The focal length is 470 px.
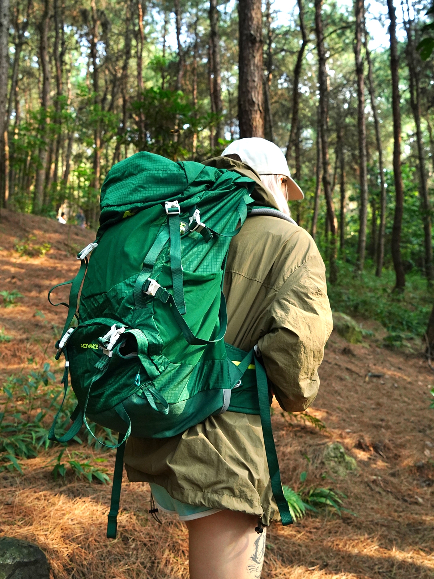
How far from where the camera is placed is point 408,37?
50.0 feet

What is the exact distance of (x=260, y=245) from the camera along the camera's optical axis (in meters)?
1.64

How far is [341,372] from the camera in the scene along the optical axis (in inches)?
284

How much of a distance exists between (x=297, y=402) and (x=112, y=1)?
2702 cm

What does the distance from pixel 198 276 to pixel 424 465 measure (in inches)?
161

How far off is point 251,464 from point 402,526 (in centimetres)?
273

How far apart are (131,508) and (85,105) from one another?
1714cm

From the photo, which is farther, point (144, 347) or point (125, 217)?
point (125, 217)

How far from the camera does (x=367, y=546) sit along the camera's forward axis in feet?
10.6

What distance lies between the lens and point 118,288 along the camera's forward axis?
4.58 ft

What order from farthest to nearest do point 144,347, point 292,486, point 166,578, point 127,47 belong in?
point 127,47 → point 292,486 → point 166,578 → point 144,347

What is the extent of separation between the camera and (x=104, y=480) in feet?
10.8

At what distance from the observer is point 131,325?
134cm

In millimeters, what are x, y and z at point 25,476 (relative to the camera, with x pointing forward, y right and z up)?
(3184, -1303, -1271)

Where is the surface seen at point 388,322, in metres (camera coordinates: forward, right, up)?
(11.22, 4.12, -0.80)

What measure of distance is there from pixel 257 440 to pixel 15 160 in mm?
11778

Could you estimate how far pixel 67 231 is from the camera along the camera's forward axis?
11398mm

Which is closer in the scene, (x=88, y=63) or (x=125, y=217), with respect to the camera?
(x=125, y=217)

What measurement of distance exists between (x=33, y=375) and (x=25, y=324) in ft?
6.64

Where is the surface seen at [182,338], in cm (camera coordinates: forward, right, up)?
(138, -10, -14)

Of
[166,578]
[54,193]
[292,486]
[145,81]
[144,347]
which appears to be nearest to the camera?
[144,347]

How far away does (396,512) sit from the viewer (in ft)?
12.3

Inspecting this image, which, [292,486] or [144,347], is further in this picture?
[292,486]
